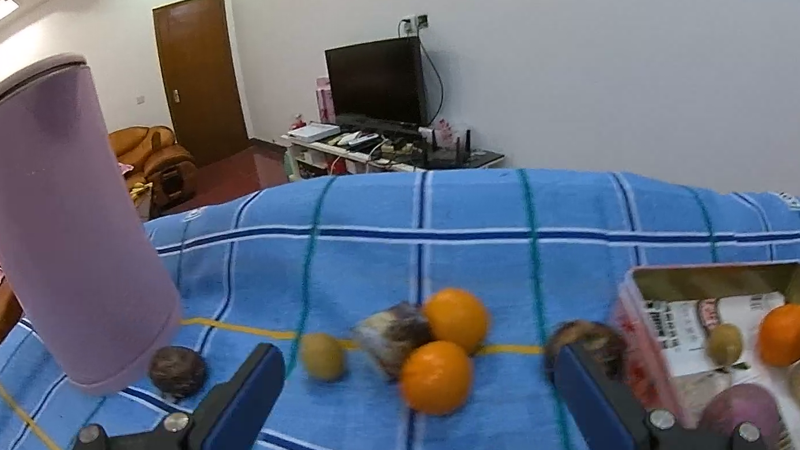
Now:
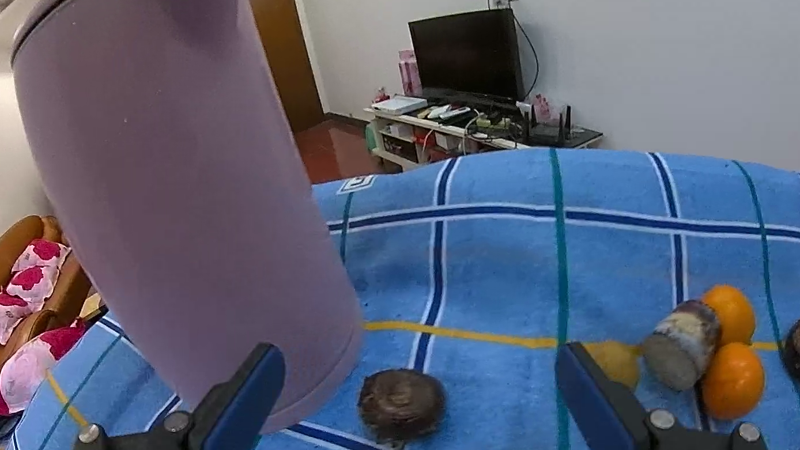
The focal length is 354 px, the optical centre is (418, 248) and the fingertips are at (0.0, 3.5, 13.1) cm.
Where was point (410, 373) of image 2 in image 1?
[185, 350]
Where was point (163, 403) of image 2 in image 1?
[53, 381]
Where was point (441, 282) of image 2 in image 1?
[230, 289]
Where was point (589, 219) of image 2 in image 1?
[339, 234]
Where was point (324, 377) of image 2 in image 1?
[142, 353]
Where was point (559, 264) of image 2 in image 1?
[305, 273]
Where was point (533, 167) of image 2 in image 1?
[305, 195]
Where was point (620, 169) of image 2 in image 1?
[378, 189]
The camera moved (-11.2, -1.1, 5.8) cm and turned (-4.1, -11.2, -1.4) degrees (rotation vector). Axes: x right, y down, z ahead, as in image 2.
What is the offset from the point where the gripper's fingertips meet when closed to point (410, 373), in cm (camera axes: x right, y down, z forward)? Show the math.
Match in image 1: (185, 350)
Lens distortion: too large to triangulate
Depth ≈ 15.9 cm
Right of the camera ≈ -0.4 cm
Down from the camera ≈ 5.9 cm
From the fingertips = (right, down, depth) - fingertips = (-0.4, 5.9, 15.9) - (0.0, 3.5, 13.1) = (-0.4, 2.4, 2.8) cm
Would the fingertips close on that exact spot? no
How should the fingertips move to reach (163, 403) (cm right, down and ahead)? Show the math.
Match in image 1: (53, 381)
Lens distortion: too large to triangulate
Depth ≈ 17.2 cm
Right of the camera ≈ -16.9 cm
Down from the camera ≈ 10.3 cm
From the fingertips = (right, down, depth) - fingertips = (-16.9, 10.3, 17.2) - (0.0, 3.5, 13.1) = (-16.9, 6.8, 4.1) cm
Would the fingertips close on that exact spot? no
